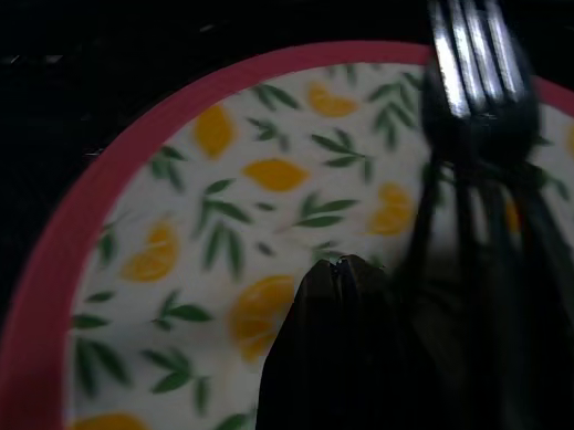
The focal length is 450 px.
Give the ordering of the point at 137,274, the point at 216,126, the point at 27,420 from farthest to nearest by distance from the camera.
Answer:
the point at 216,126 > the point at 137,274 > the point at 27,420

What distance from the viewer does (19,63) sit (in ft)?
0.598

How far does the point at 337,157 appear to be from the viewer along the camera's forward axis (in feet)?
0.500

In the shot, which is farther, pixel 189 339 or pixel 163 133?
pixel 163 133

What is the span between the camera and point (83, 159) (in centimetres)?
15.8

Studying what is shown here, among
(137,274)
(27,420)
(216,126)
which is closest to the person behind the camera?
(27,420)

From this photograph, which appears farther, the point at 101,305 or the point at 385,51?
the point at 385,51

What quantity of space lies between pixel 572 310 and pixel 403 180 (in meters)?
0.068

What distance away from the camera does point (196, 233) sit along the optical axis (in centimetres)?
13.2

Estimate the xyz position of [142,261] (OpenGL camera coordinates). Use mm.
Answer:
(-40, -13, -124)

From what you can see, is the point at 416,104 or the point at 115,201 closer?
the point at 115,201

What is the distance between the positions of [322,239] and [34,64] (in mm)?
141

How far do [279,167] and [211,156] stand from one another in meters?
0.022

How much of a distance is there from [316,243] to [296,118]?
0.156ft

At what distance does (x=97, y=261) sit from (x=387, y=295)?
0.080 meters

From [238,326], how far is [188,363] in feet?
0.051

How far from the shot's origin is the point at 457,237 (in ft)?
0.454

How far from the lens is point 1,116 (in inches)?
6.55

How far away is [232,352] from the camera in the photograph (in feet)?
0.382

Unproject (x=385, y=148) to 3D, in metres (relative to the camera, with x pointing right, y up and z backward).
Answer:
(0.035, 0.023, -0.156)

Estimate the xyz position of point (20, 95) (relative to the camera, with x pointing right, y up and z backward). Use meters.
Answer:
(-0.103, 0.046, -0.173)

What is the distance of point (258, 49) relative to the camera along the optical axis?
7.48 inches

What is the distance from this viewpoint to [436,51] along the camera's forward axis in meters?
0.167
